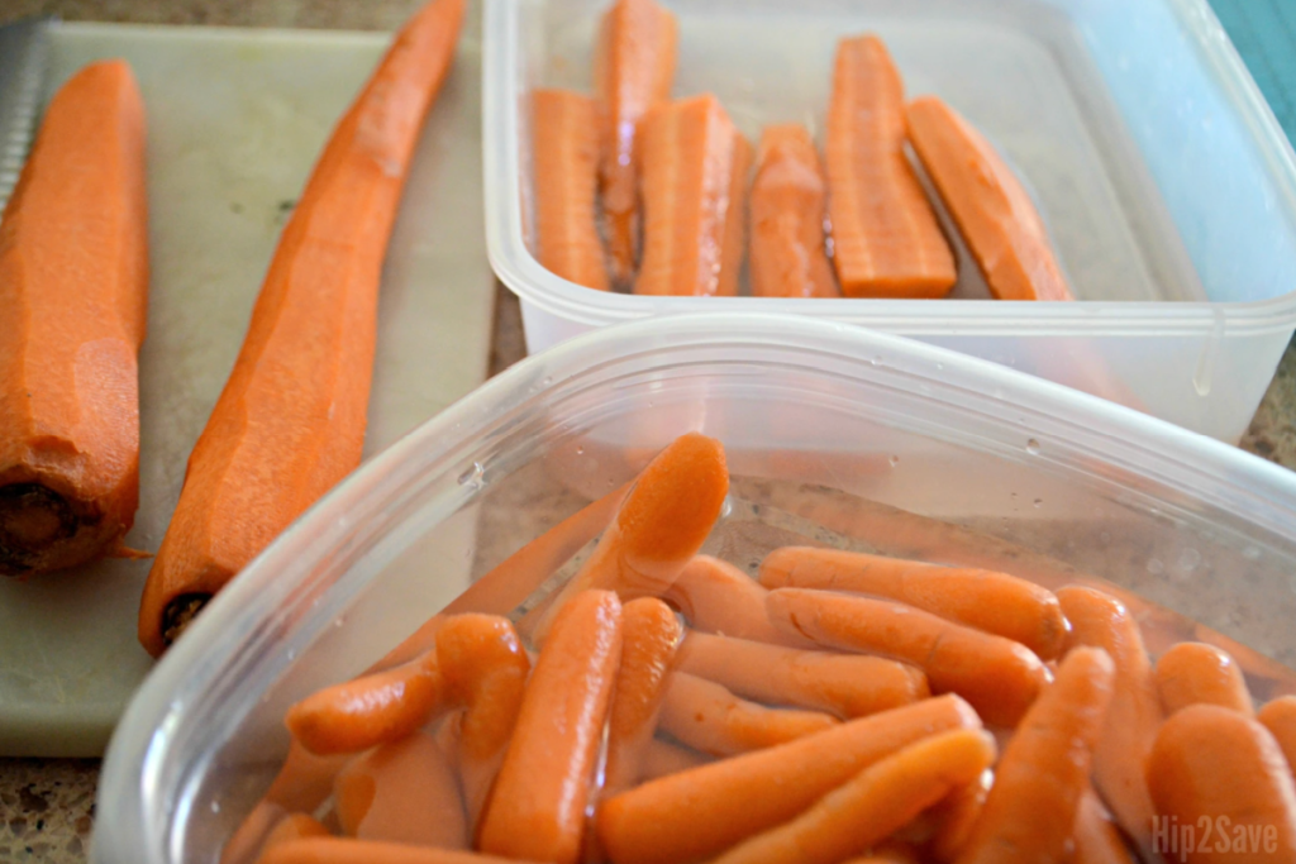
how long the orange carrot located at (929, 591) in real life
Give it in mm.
56 millimetres

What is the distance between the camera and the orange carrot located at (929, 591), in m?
0.271 metres

